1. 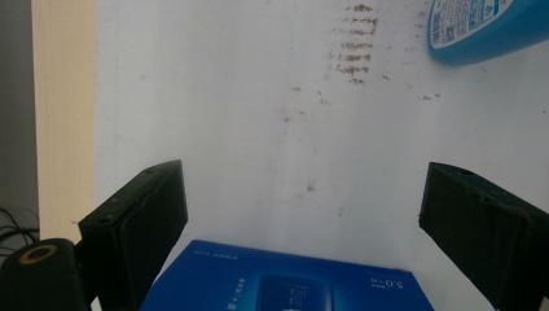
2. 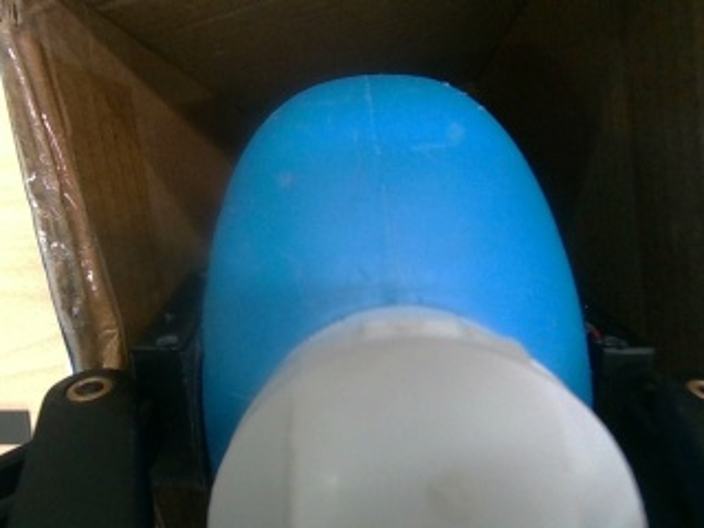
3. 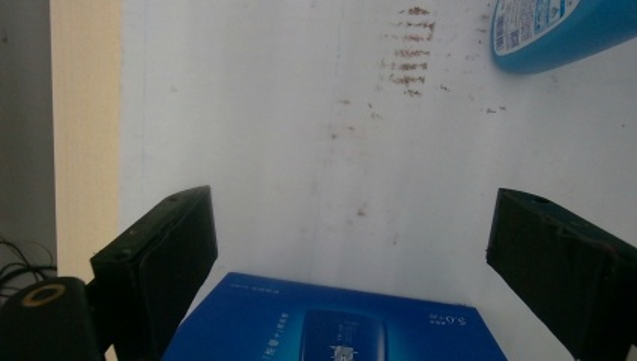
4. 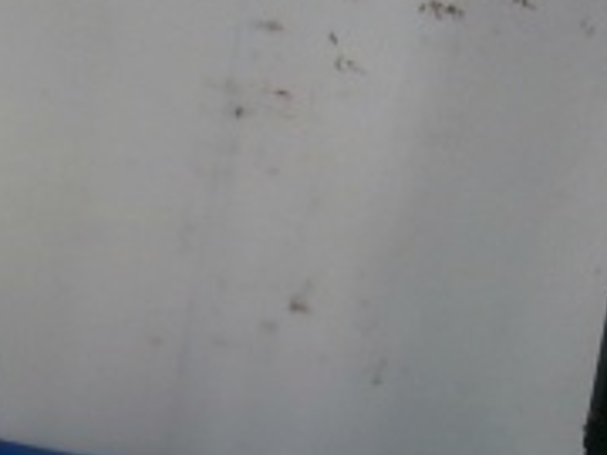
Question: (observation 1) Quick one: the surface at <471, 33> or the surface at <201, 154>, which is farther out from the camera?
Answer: the surface at <201, 154>

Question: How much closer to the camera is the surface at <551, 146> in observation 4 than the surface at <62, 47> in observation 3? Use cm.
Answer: 5.5 centimetres

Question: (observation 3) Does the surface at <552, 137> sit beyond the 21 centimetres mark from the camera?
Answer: yep

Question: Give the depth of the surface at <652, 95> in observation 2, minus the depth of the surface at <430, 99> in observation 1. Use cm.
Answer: -18.3 centimetres

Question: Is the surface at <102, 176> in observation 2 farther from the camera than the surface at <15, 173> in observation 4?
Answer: nope

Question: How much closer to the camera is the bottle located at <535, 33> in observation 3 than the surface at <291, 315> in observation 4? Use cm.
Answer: 7.9 centimetres

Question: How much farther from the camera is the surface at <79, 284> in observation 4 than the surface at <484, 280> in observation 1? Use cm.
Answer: 21.1 centimetres

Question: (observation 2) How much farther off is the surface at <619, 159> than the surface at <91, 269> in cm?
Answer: approximately 2.4 centimetres

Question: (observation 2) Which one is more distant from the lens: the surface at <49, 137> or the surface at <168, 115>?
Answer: the surface at <168, 115>

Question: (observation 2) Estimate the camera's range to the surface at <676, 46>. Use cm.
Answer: approximately 7.8 centimetres

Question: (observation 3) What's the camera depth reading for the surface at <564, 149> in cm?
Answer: approximately 27.8 centimetres

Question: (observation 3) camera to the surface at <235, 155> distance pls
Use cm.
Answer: approximately 30.9 centimetres

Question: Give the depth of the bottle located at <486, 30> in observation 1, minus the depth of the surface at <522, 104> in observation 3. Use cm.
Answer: -9.7 centimetres

